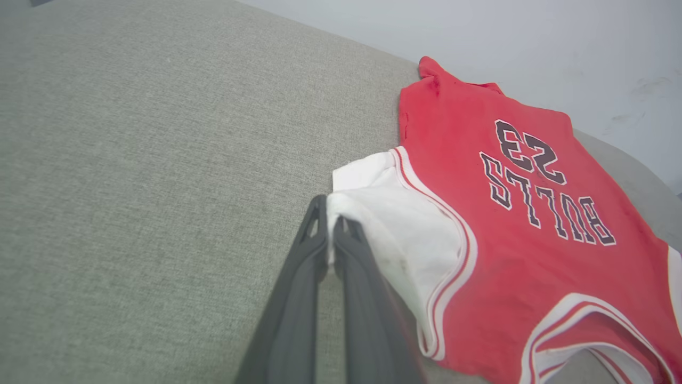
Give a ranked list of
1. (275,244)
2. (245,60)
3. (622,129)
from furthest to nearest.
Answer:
(622,129) > (245,60) > (275,244)

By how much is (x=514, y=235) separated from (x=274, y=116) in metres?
0.229

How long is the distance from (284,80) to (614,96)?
84.4cm

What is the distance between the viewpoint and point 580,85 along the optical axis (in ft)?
2.008

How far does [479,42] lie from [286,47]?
47.7cm

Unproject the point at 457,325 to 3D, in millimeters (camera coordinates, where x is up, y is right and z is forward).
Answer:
(-87, 74, 159)

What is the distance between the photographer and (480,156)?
0.276 metres

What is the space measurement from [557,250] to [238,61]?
0.350m

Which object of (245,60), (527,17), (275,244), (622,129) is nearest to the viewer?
(275,244)

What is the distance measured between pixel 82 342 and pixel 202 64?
22.9 centimetres

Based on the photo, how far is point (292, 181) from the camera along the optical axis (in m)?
0.191

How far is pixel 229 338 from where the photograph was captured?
0.133 meters

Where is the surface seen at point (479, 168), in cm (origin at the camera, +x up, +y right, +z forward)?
(1.5, 14.2, 26.1)

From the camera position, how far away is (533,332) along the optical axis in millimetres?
164

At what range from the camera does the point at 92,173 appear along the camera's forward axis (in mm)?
154

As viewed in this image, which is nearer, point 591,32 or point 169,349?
point 169,349

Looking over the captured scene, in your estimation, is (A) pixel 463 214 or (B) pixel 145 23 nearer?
(A) pixel 463 214

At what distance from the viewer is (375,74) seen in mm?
340

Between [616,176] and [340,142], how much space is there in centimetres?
45.0

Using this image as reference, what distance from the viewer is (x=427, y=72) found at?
15.01 inches

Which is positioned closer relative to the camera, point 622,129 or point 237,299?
point 237,299

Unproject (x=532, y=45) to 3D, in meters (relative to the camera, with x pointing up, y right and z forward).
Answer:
(0.310, 0.434, 0.562)

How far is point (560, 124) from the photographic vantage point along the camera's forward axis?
406 millimetres
